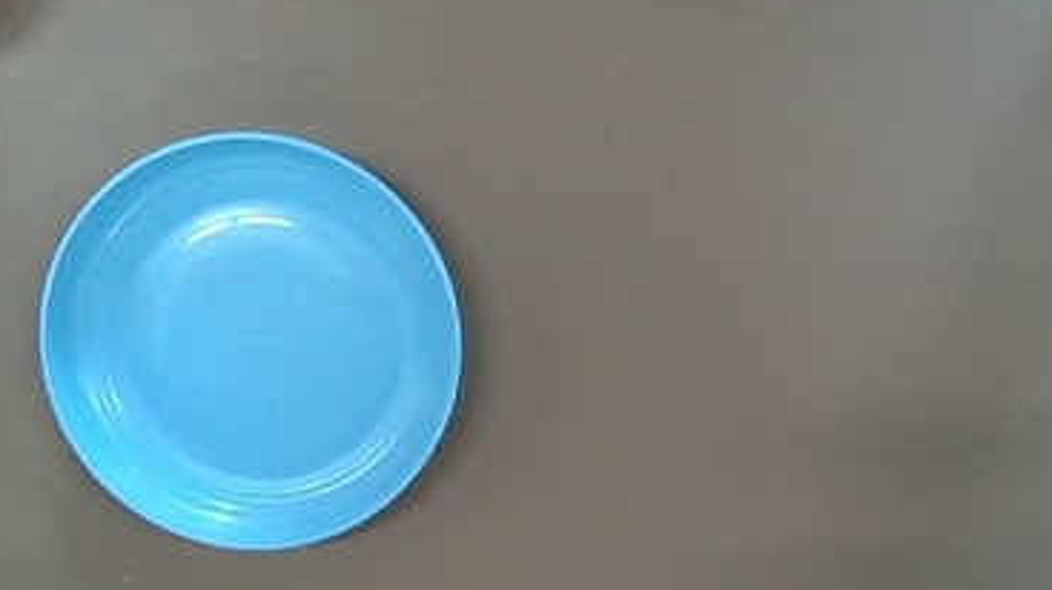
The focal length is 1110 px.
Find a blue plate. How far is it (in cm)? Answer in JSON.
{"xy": [253, 313], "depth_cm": 53.6}
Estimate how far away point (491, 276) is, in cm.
53.9
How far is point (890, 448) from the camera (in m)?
0.549
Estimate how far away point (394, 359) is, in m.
0.537
